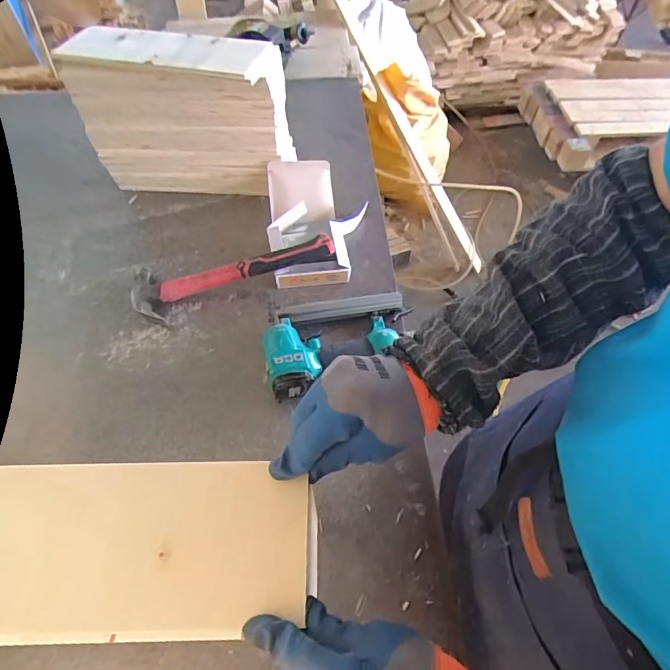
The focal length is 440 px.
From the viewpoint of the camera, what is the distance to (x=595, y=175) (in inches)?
13.53

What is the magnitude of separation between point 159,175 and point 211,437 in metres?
0.571

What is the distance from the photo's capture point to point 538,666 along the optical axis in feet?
1.290

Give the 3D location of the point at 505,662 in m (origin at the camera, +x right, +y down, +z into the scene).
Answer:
(0.175, 0.336, 0.452)

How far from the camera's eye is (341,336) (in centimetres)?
69.1

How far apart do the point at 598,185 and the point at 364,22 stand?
167.5 centimetres

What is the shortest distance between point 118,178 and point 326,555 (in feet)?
2.665

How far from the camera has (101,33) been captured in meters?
0.775

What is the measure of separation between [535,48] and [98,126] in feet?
7.860

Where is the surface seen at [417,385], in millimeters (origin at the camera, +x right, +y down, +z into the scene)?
(63, 39, 337)

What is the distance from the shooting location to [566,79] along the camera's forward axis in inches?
90.39

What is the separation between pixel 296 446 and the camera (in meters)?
0.333

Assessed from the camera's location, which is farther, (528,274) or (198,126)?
(198,126)

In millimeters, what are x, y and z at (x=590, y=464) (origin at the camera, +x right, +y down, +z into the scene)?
(169, 86, 291)

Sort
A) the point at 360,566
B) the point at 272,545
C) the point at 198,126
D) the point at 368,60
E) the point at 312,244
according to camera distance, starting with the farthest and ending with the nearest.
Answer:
the point at 368,60, the point at 198,126, the point at 312,244, the point at 360,566, the point at 272,545

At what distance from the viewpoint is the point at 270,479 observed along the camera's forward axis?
1.149 feet

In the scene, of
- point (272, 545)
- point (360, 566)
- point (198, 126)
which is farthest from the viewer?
point (198, 126)

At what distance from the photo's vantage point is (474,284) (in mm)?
1740

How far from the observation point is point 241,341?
2.229 ft

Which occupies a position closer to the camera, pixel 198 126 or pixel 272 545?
pixel 272 545

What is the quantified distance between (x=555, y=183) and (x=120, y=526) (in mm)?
2282

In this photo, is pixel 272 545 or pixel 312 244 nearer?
pixel 272 545

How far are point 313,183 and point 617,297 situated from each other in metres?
0.606
